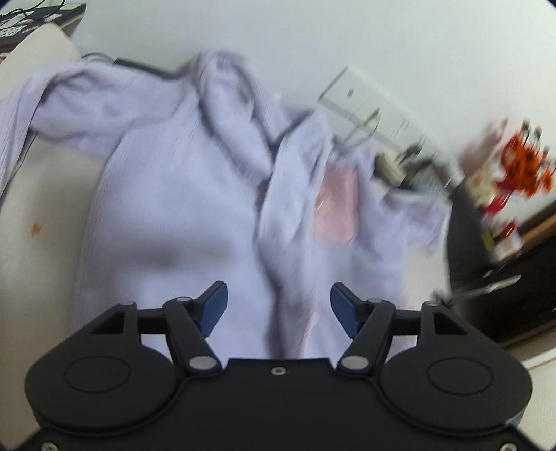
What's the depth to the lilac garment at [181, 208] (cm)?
approximately 25cm
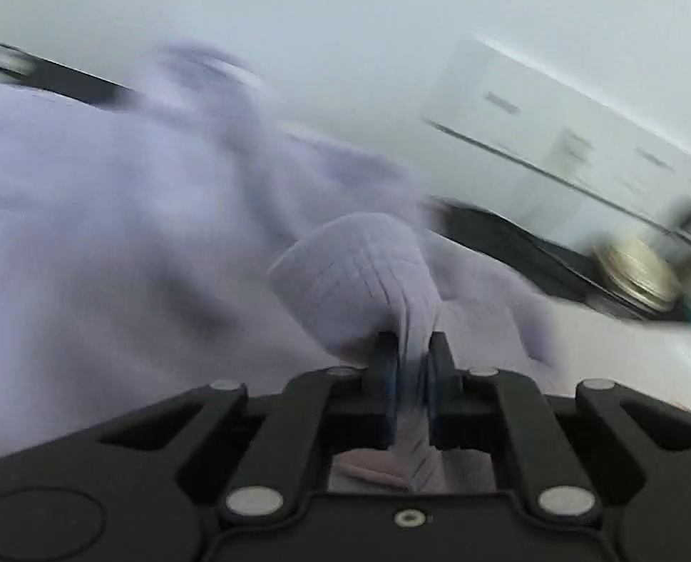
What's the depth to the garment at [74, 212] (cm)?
approximately 32cm
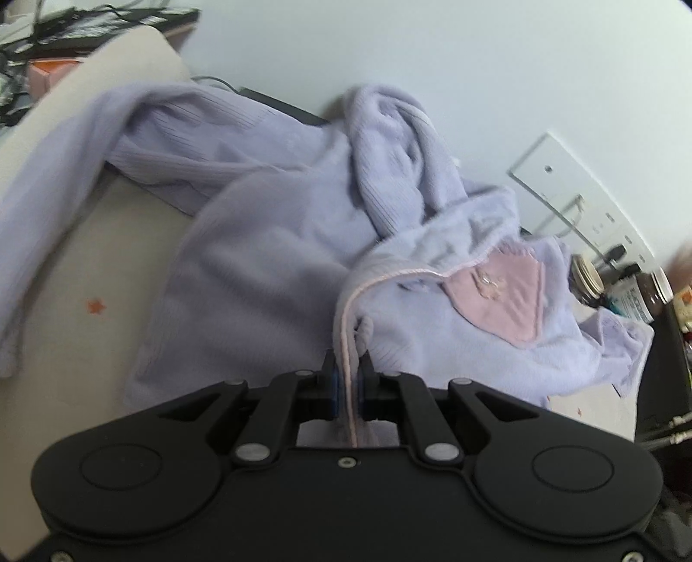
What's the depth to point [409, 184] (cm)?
approximately 28cm
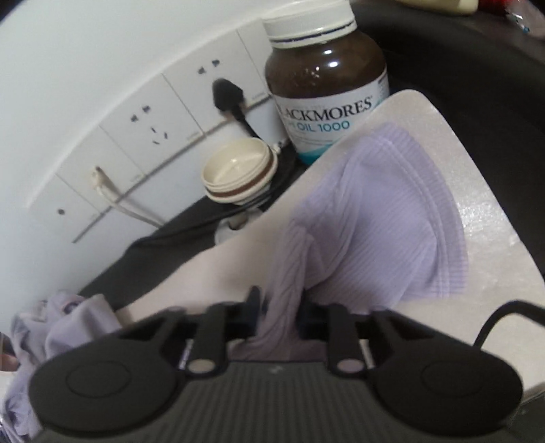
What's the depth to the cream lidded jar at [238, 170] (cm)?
approximately 24cm
